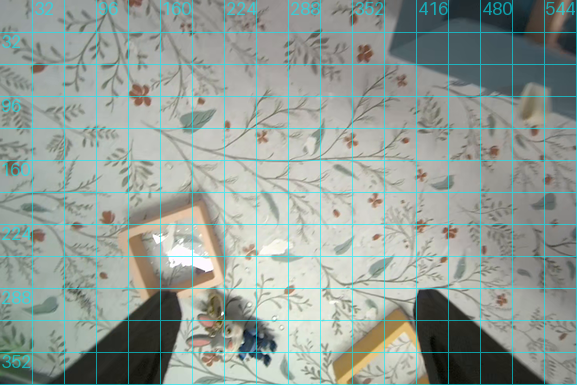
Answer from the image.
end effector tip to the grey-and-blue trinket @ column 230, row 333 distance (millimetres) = 172
